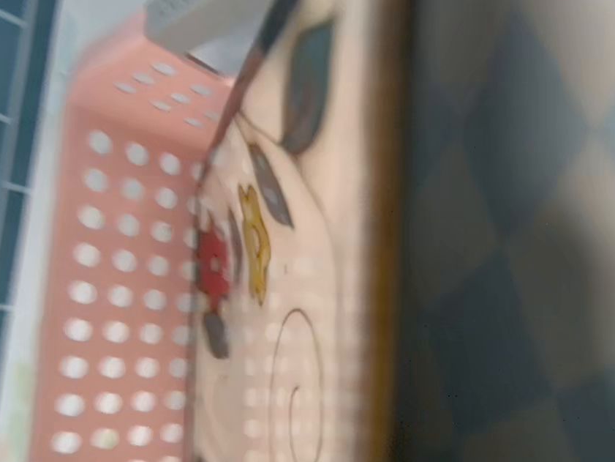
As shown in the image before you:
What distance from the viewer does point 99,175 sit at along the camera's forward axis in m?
0.221

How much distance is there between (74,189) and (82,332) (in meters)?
0.056

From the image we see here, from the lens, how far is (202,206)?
0.225 m

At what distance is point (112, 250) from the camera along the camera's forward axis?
224 millimetres

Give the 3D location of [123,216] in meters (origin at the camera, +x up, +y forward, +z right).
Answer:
(0.004, 0.228, -0.081)

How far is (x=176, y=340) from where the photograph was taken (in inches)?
9.45

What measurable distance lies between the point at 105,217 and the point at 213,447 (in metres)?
0.104

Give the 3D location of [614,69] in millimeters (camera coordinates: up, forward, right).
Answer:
(16, 55, 34)

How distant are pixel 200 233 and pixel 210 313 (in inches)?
1.77

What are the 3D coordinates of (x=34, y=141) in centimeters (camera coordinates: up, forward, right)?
(8.4, 55.7, -29.0)

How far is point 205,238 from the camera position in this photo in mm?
214

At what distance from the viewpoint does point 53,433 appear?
20.2 centimetres

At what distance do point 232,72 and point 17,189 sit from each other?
1.516 ft

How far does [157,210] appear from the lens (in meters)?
0.237

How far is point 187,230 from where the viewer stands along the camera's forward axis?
247 millimetres

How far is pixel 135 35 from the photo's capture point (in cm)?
18.0
